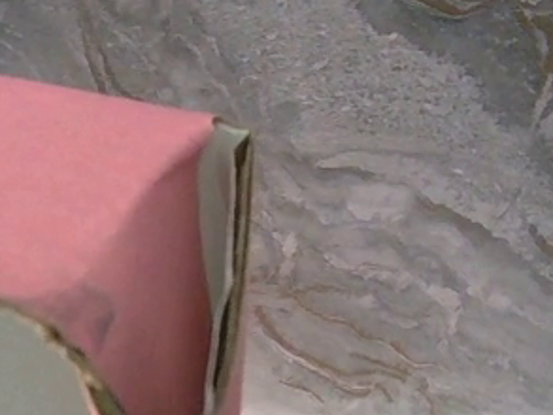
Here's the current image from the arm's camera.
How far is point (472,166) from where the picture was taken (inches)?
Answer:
It's about 11.2 inches away.
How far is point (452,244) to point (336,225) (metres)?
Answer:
~0.043 metres
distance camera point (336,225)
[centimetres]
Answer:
It's about 28.7 centimetres away.
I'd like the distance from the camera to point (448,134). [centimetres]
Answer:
The depth is 28.6 centimetres.
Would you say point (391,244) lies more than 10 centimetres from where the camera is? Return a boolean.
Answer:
true
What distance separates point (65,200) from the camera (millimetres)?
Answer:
The depth is 64 millimetres.
